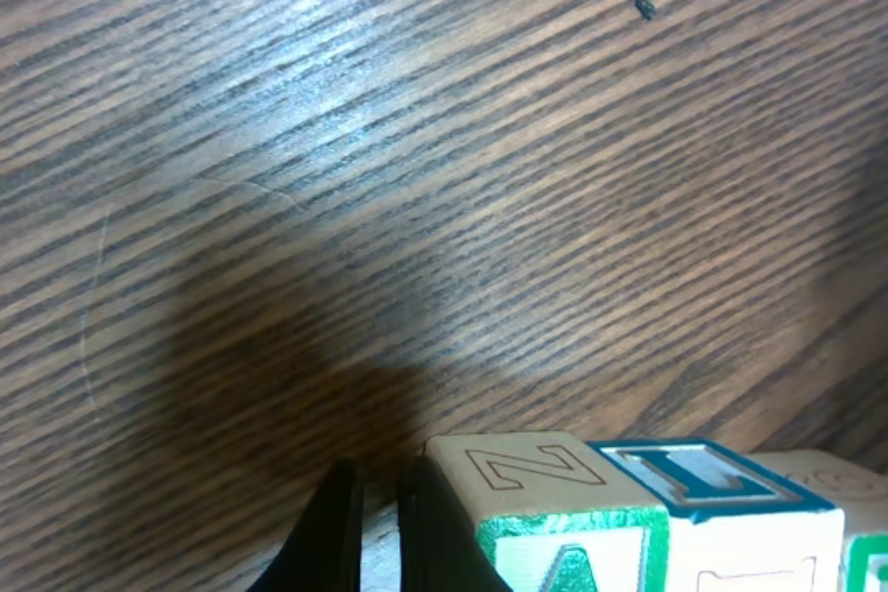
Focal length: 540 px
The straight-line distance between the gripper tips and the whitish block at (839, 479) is 9 centimeters.
